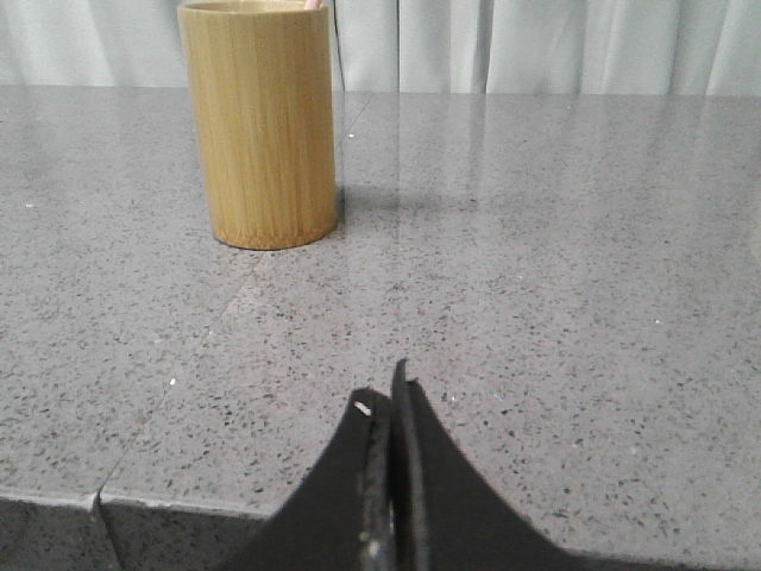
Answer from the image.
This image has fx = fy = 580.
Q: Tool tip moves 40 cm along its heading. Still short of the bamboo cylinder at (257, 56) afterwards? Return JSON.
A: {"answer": false}
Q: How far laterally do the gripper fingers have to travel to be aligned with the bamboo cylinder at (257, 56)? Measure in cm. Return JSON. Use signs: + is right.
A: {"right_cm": -6.5}
